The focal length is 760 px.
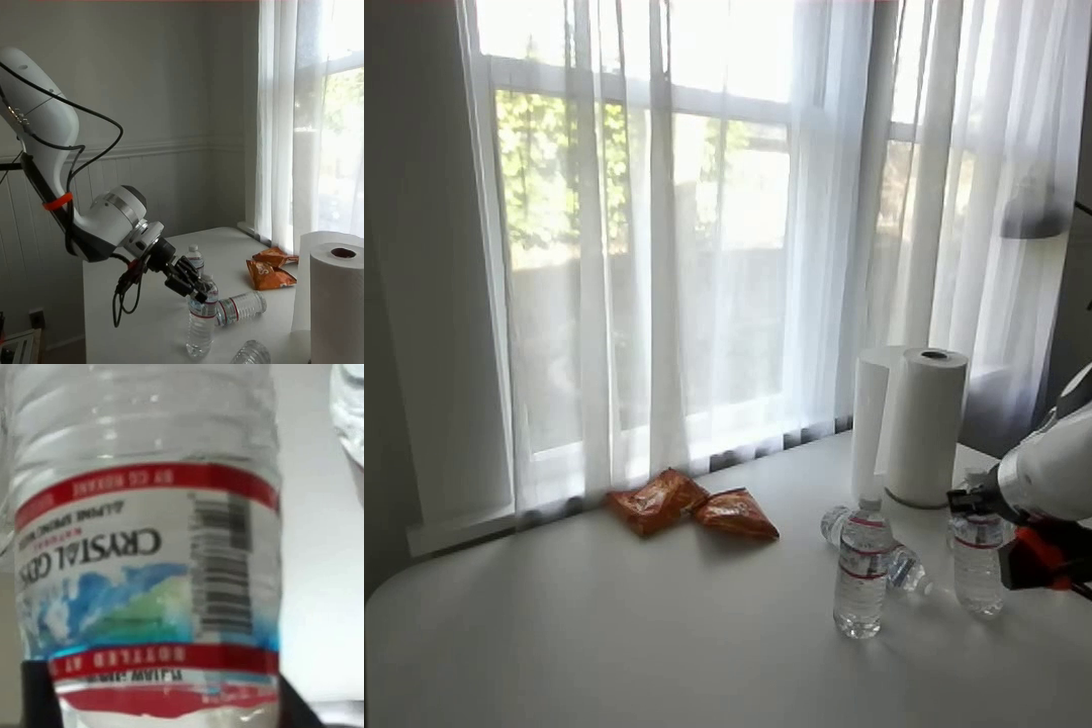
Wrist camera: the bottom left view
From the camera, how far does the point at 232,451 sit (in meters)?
0.17

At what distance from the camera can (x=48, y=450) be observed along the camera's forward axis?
171 mm

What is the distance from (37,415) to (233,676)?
74 mm

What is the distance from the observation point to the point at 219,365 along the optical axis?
0.17 meters

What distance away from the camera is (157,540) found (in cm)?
16.0

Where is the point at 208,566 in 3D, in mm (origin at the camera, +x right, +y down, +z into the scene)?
(5, 4, 161)

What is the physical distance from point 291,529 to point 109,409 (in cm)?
27.3

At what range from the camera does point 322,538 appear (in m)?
0.44

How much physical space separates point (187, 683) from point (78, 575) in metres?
0.03

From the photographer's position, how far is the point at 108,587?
158mm

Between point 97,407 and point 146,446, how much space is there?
0.01 m

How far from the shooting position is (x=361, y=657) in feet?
2.04

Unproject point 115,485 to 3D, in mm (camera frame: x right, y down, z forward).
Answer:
(-14, -13, 163)

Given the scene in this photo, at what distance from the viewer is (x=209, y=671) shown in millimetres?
156

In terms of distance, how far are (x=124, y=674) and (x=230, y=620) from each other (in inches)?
0.96

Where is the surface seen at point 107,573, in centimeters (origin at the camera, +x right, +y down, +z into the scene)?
(-1.5, 0.6, 15.9)

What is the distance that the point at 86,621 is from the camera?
15.8cm

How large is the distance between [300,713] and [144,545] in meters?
0.04
